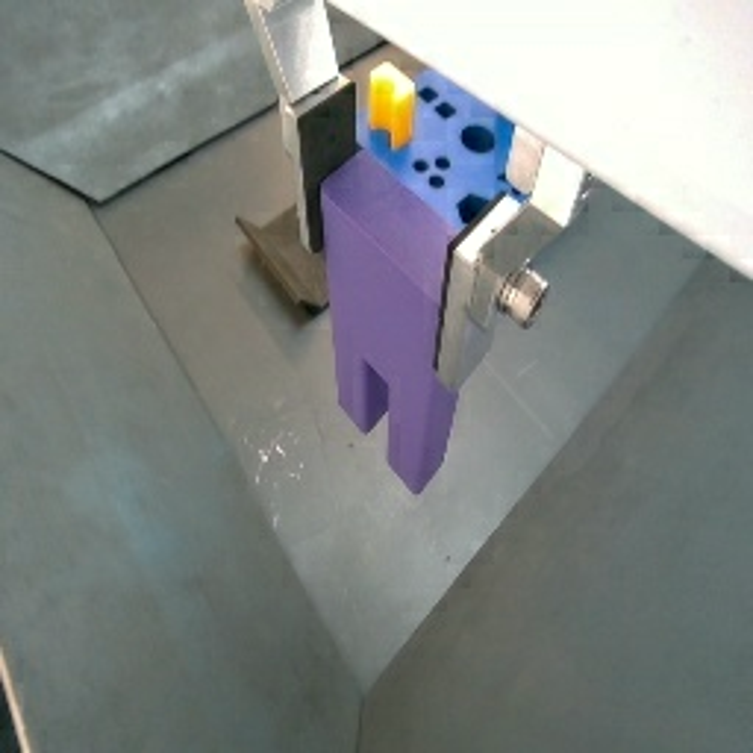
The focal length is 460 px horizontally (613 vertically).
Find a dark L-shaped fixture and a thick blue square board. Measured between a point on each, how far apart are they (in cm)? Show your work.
Dark L-shaped fixture: at (283, 254), depth ≈ 53.3 cm
Thick blue square board: at (463, 139), depth ≈ 57.7 cm
Difference across the image ≈ 24.8 cm
Depth difference = 57.7 − 53.3 = 4.4 cm
Distance = √(difference across the image² + depth difference²) = √(24.8² + 4.4²) = 25.2 cm
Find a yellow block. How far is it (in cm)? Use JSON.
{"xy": [386, 107], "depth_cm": 54.2}
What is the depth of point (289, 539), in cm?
40.3
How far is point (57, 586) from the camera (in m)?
0.261
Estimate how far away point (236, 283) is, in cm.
52.2
